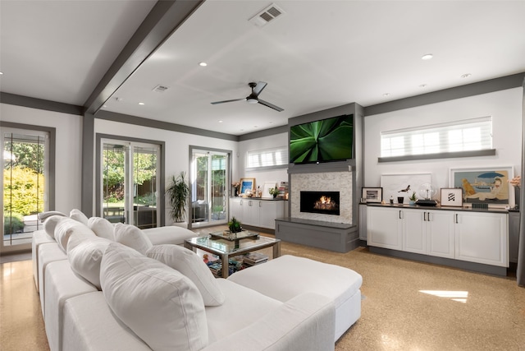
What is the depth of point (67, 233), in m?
2.117
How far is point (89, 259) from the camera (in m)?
1.476
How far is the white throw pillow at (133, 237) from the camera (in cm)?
190.3
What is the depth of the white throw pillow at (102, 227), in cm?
247.9
